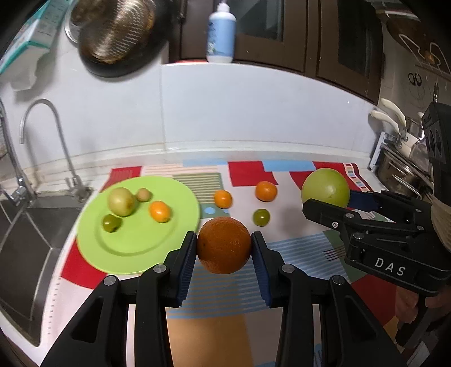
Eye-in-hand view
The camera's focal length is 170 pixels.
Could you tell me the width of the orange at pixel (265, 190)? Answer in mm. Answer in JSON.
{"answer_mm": 42}
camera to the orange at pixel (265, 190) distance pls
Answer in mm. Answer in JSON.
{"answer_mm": 309}
